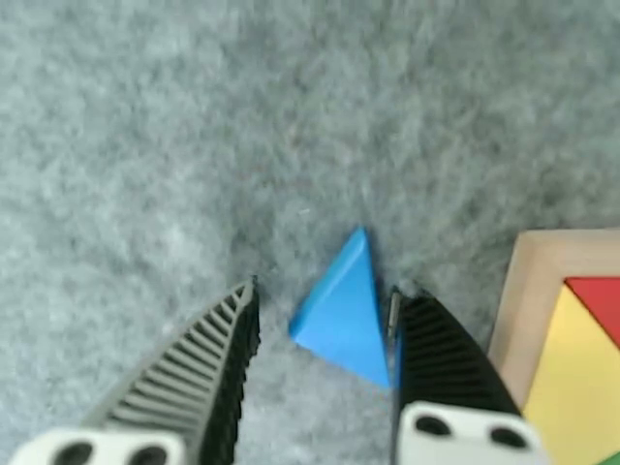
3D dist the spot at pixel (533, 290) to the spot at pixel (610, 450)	7.1 centimeters
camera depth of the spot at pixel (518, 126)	10.0 centimeters
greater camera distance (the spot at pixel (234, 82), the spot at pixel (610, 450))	the spot at pixel (610, 450)
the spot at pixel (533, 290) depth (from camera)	11.3 centimeters
